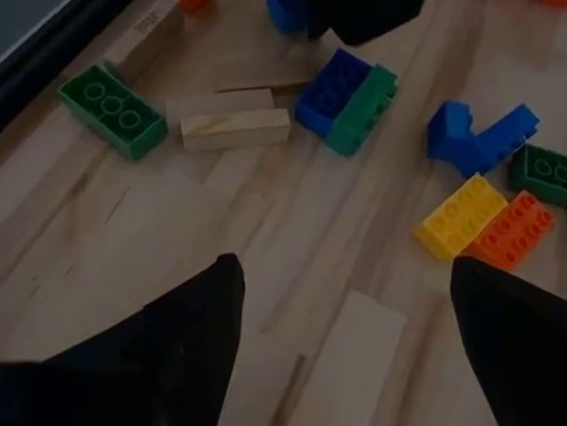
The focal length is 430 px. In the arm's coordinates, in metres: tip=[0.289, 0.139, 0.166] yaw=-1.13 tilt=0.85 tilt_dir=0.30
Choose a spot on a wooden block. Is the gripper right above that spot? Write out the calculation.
Wooden block: pixel (331, 415)
Spot straight below the gripper: (287, 367)
Error right in the image ≈ 0.027 m
Error up in the image ≈ -0.025 m
Image right, in the arm's axes = (cos(yaw), sin(yaw)) = (cos(-1.13), sin(-1.13)) = (0.427, -0.904)
Image up, in the arm's axes = (-sin(yaw), cos(yaw)) = (0.904, 0.427)
Move = error right · image right + error up · image up = 0.027 · (0.427, -0.904) + (-0.025) · (0.904, 0.427) = (-0.011, -0.035) m
New position = tip + move = (0.289, 0.139) + (-0.011, -0.035) = (0.278, 0.104) m
Distance to move = √((-0.011)² + (-0.035)²) = 0.037 m
Lined up (within 0.02 m)? 0.037 ≥ 0.02, so no
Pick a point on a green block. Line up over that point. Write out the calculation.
Green block: pixel (96, 95)
Spot straight below the gripper: (287, 367)
Error right in the image ≈ -0.137 m
Error up in the image ≈ 0.164 m
Image right, in the arm's axes = (cos(yaw), sin(yaw)) = (cos(-1.13), sin(-1.13)) = (0.427, -0.904)
Image up, in the arm's axes = (-sin(yaw), cos(yaw)) = (0.904, 0.427)
Move = error right · image right + error up · image up = -0.137 · (0.427, -0.904) + 0.164 · (0.904, 0.427) = (0.090, 0.194) m
New position = tip + move = (0.289, 0.139) + (0.090, 0.194) = (0.379, 0.333) m
Distance to move = √(0.090² + 0.194²) = 0.214 m
Lined up to begin with (within 0.02 m)? 0.214 ≥ 0.02, so no
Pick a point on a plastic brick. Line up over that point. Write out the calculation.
Plastic brick: pixel (455, 222)
Spot straight below the gripper: (287, 367)
Error right in the image ≈ 0.109 m
Error up in the image ≈ 0.092 m
Image right, in the arm's axes = (cos(yaw), sin(yaw)) = (cos(-1.13), sin(-1.13)) = (0.427, -0.904)
Image up, in the arm's axes = (-sin(yaw), cos(yaw)) = (0.904, 0.427)
Move = error right · image right + error up · image up = 0.109 · (0.427, -0.904) + 0.092 · (0.904, 0.427) = (0.130, -0.059) m
New position = tip + move = (0.289, 0.139) + (0.130, -0.059) = (0.419, 0.080) m
Distance to move = √(0.130² + (-0.059)²) = 0.143 m
Lined up to begin with (within 0.02 m)? 0.143 ≥ 0.02, so no
